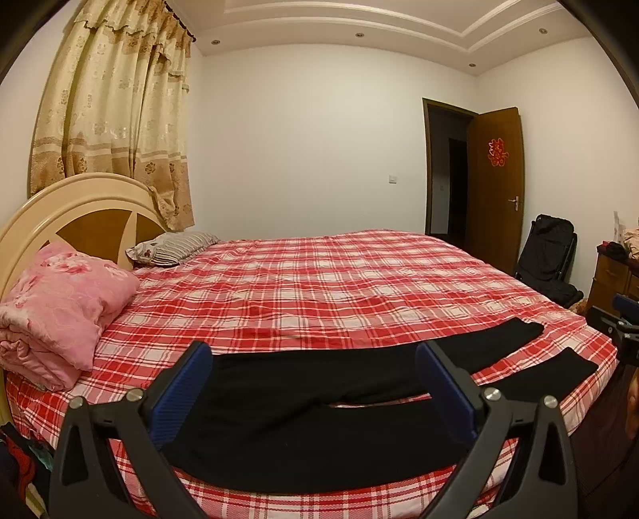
1. Guess how far the surface at (347,369) is from the lens. [inches] Number only.
17.2
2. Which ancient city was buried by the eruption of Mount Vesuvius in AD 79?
Pompeii was buried by that eruption, along with nearby towns such as Herculaneum.
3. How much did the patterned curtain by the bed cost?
I can't tell what the curtain cost from what I see.
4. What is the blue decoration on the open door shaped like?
The decoration on the door is actually red, and it looks roughly like a flower.
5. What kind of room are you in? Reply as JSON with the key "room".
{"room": "bedroom"}
6. Tell me the distance between the open door at pixel (495,184) and the black pants at pixel (320,423). [inches] Number only.
118.4
7. What distance is there between the bed at pixel (328,288) and the striped pillow at pixel (172,248) in inches? Number only.
35.5
8. Which one is less deep in the scene, the open door at pixel (495,184) or the bed at pixel (328,288)?
bed
